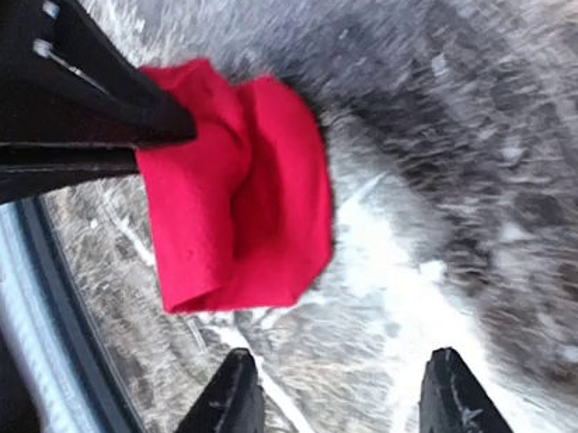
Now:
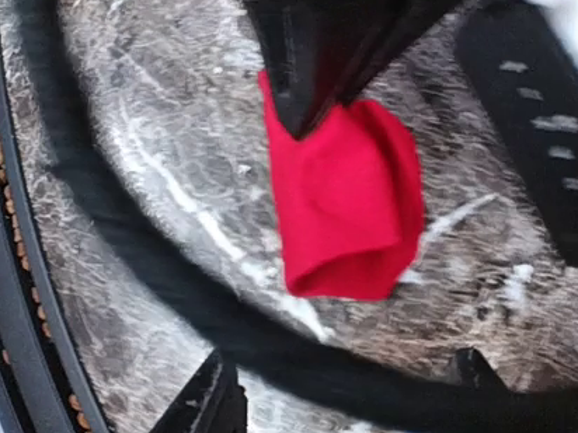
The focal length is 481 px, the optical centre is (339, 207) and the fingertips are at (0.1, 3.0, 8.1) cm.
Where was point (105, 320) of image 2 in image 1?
[132, 362]
